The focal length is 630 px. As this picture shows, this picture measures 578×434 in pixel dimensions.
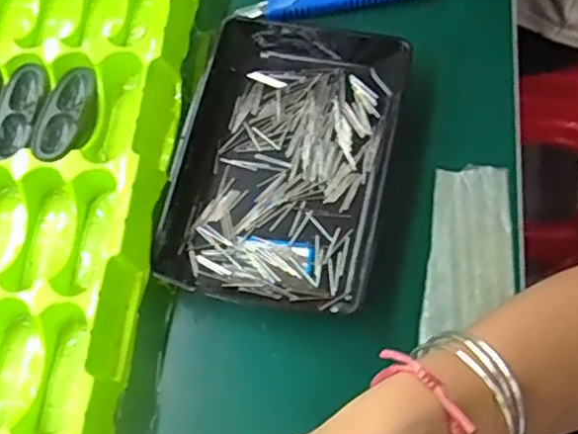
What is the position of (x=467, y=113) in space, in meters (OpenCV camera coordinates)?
(0.110, -0.063, 0.403)

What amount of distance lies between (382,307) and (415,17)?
0.201 metres

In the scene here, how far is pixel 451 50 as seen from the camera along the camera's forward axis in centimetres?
42.5

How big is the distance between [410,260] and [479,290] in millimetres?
41

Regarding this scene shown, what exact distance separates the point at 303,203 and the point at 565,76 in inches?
19.72

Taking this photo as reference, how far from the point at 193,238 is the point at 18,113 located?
129 millimetres

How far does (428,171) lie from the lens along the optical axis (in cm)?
39.0

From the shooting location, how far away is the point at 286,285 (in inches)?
14.31

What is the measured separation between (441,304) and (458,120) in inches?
4.74

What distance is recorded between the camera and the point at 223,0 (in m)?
0.445

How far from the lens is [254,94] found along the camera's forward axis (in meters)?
0.417

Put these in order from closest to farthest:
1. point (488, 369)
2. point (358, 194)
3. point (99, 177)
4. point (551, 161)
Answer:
1. point (488, 369)
2. point (99, 177)
3. point (358, 194)
4. point (551, 161)

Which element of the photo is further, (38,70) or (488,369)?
(38,70)

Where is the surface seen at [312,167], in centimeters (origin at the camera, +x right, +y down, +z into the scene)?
(1.4, -3.0, 39.3)

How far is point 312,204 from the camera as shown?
0.384 meters

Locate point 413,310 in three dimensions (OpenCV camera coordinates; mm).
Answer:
(70, 53, 356)

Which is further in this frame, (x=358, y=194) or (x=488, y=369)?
(x=358, y=194)

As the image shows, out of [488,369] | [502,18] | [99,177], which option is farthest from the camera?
[502,18]

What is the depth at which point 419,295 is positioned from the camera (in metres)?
0.359

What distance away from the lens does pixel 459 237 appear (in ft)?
1.212

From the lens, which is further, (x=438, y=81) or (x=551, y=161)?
(x=551, y=161)

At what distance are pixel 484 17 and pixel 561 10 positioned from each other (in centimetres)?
17.5

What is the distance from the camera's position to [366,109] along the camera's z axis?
16.00 inches
